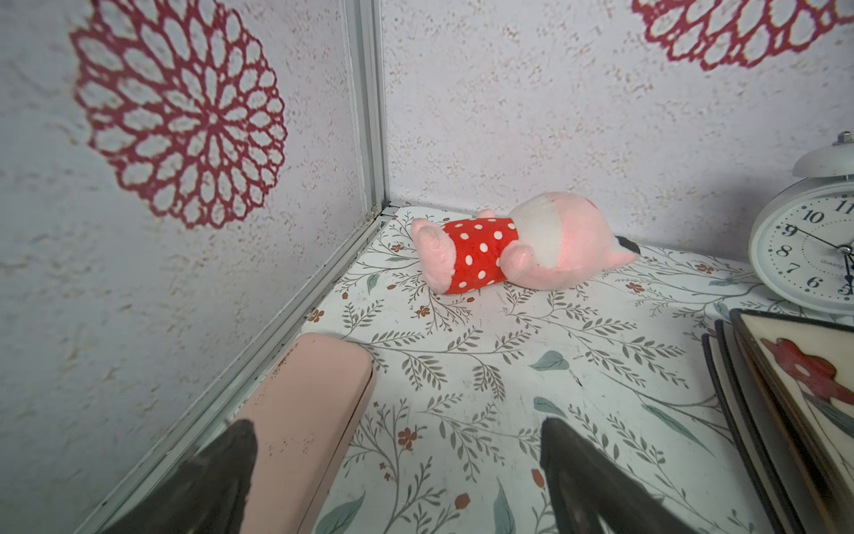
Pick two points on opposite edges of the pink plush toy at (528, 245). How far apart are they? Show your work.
Physical size ≈ 17.1 cm
Opposite edges: (421, 267), (609, 229)
Apparent size = √((609 − 421)² + (267 − 229)²) = 192 px
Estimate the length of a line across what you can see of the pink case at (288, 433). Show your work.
Physical size ≈ 7.2 cm
Opposite edges: (240, 412), (342, 457)
Apparent size = √((342 − 240)² + (457 − 412)²) = 111 px
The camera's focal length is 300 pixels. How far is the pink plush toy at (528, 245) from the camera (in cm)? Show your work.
Depth = focal length × physical size / apparent size = 300 × 17.1 / 192 = 26.7 cm
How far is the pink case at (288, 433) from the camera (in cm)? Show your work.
Depth = focal length × physical size / apparent size = 300 × 7.2 / 111 = 19.5 cm
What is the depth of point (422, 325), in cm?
28.5
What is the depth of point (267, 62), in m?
0.289
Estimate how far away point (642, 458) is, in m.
0.192
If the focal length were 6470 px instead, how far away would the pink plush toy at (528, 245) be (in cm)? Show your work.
Depth = focal length × physical size / apparent size = 6470 × 17.1 / 192 = 576.2 cm
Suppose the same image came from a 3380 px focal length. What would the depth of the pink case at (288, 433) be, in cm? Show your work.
Depth = focal length × physical size / apparent size = 3380 × 7.2 / 111 = 219.2 cm
